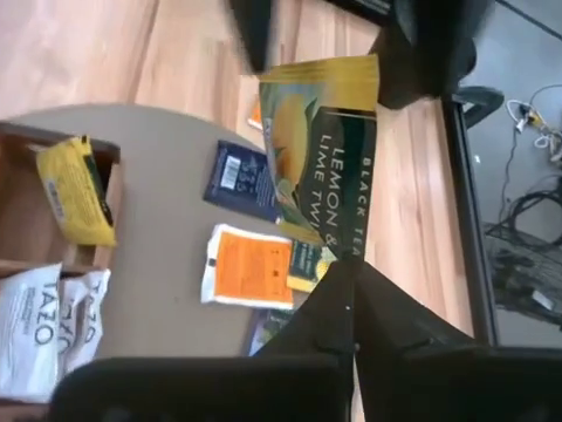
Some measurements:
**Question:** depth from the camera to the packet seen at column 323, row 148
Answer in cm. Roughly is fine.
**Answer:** about 11 cm

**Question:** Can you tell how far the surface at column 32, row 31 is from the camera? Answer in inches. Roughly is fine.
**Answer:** about 13 in

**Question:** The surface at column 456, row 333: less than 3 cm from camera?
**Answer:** no

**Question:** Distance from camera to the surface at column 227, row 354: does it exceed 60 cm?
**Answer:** no

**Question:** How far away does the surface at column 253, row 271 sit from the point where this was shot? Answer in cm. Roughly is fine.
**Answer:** about 33 cm

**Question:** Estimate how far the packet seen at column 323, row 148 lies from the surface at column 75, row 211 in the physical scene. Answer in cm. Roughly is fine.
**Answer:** about 20 cm

